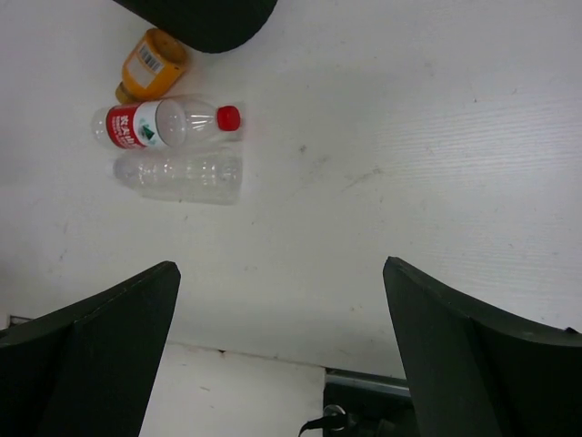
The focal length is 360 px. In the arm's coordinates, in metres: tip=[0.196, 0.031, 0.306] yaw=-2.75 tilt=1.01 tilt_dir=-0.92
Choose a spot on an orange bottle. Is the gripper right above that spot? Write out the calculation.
Orange bottle: pixel (156, 63)
Where the gripper would land: (383, 255)
Offset right in the picture ≈ -0.270 m
Offset up in the picture ≈ 0.254 m
Picture right, in the arm's axes = (cos(yaw), sin(yaw)) = (cos(-2.75), sin(-2.75)) = (-0.924, -0.382)
Picture up, in the arm's axes = (-sin(yaw), cos(yaw)) = (0.382, -0.924)
Move = offset right · picture right + offset up · picture up = -0.270 · (-0.924, -0.382) + 0.254 · (0.382, -0.924) = (0.347, -0.132) m
New position = tip + move = (0.196, 0.031) + (0.347, -0.132) = (0.543, -0.101) m
Length of the move = √(0.347² + (-0.132)²) = 0.371 m
Lined up (within 0.02 m)? 0.371 ≥ 0.02, so no
